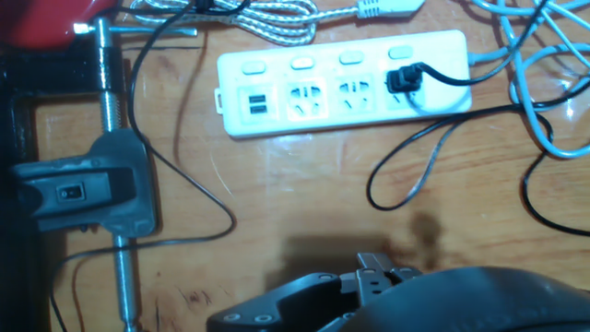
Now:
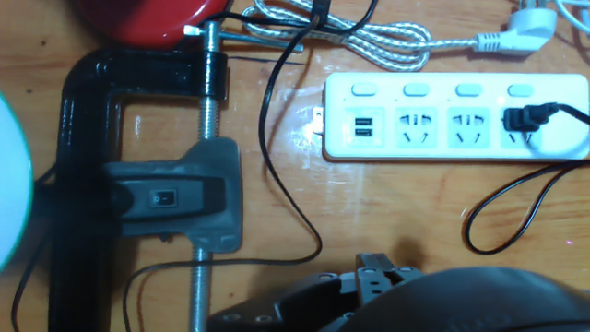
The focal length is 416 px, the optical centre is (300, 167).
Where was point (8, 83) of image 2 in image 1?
out of view
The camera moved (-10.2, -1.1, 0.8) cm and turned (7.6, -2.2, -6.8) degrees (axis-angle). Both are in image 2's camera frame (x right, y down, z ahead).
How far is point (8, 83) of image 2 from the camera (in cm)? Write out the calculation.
Same point in image 1: out of view, so can't triangulate
Depth ≈ 29.8 cm
